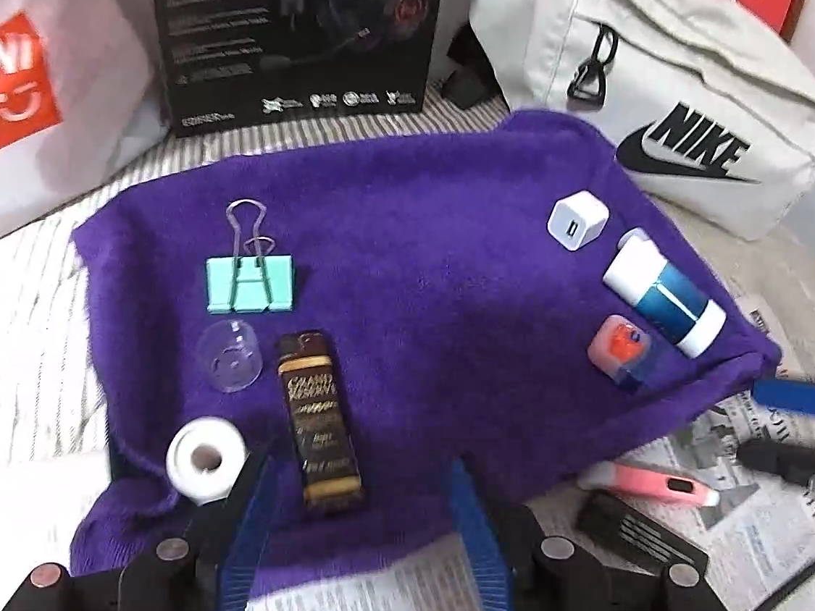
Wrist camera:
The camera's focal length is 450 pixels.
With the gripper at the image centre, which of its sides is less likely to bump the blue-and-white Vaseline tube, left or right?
left
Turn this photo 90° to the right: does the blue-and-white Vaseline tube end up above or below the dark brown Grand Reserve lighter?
below
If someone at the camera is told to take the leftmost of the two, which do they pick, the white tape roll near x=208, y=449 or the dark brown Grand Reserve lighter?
the white tape roll
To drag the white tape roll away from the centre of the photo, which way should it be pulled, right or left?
left
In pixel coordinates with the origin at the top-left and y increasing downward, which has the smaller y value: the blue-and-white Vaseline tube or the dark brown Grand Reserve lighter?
the blue-and-white Vaseline tube
